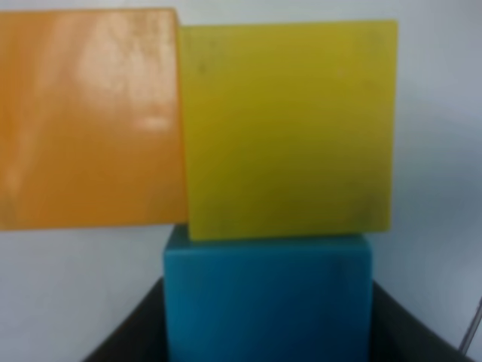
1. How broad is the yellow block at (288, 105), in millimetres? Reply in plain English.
My estimate is 39 millimetres.
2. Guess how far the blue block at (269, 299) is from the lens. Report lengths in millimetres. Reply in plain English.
90 millimetres, roughly.
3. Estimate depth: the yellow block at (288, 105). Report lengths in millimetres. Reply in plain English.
Looks like 84 millimetres.
